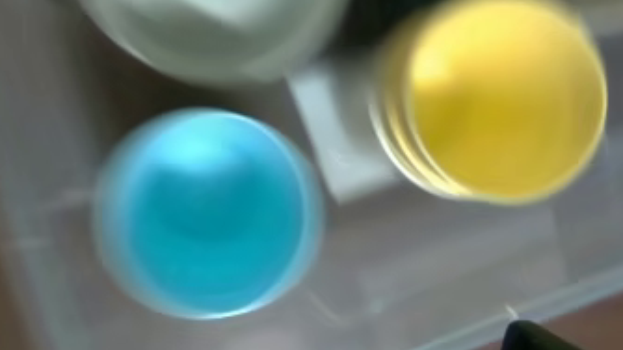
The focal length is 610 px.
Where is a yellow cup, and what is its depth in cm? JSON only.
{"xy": [491, 73], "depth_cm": 27.1}
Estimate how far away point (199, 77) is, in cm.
27.4
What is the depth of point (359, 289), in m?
0.34
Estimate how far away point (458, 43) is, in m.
0.24
